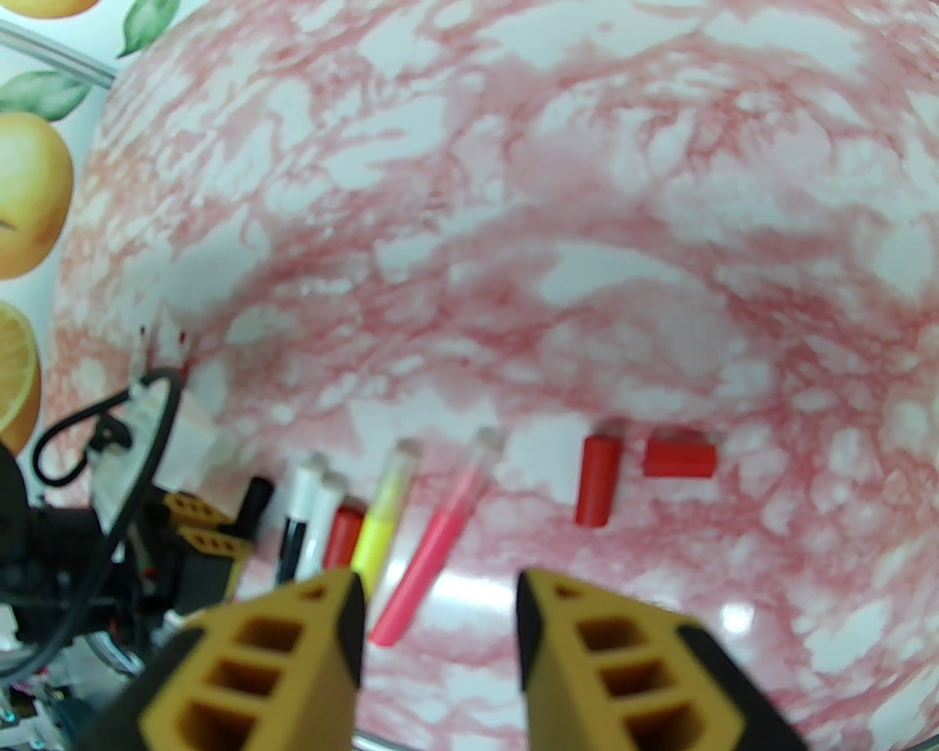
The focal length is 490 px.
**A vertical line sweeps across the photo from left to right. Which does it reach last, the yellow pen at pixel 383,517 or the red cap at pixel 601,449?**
the red cap

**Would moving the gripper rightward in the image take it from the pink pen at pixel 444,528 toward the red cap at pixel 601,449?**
yes

